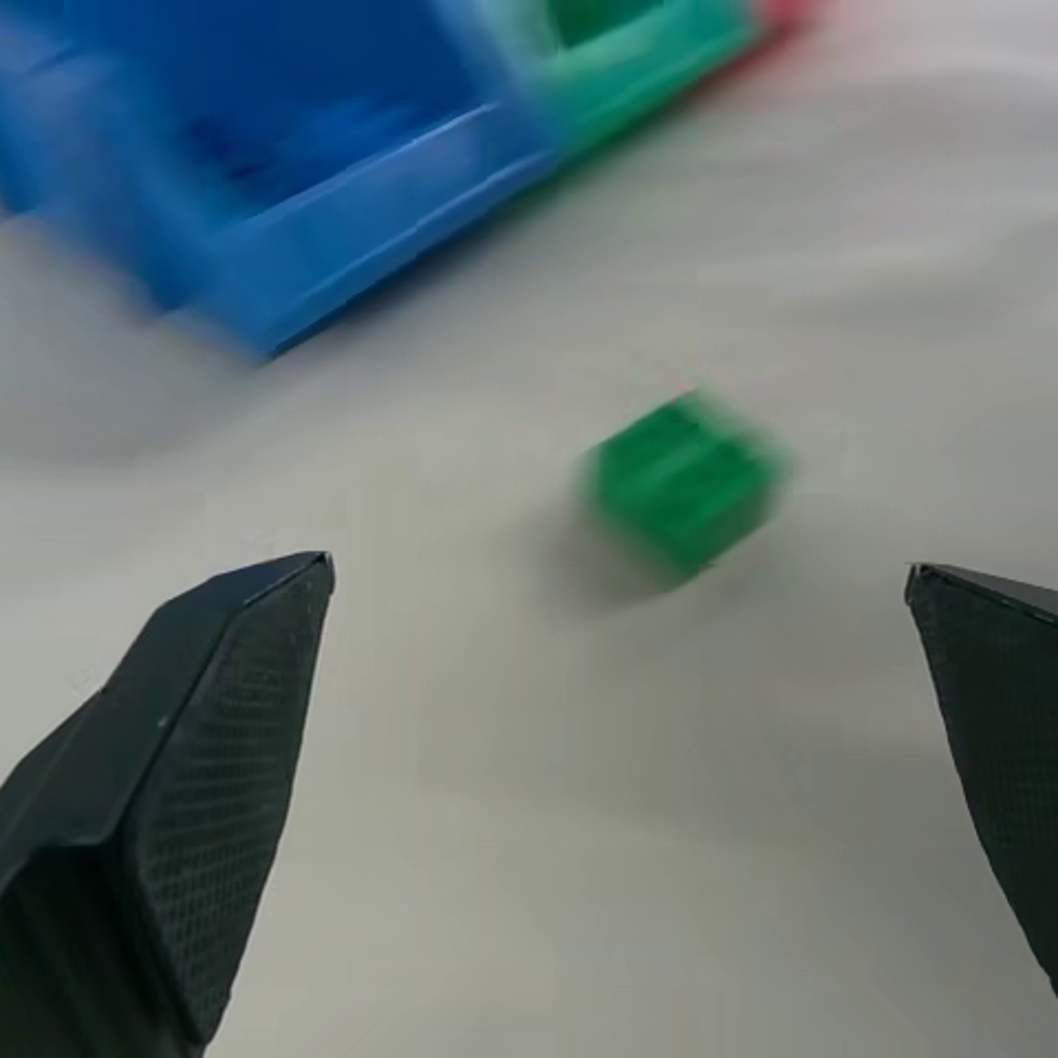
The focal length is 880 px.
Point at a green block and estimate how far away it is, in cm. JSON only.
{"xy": [682, 483], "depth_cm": 19.5}
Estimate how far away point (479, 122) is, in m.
0.256
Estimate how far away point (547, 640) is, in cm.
18.9
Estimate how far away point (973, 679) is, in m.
0.088
